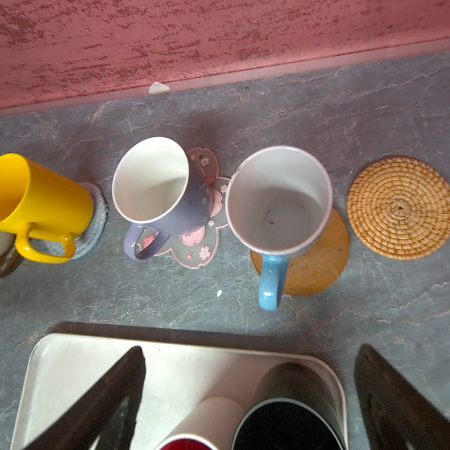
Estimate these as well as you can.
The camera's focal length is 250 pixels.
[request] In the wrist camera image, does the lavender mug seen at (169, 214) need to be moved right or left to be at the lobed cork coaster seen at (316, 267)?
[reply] right
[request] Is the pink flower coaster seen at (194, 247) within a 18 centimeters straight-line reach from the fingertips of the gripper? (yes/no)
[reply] no
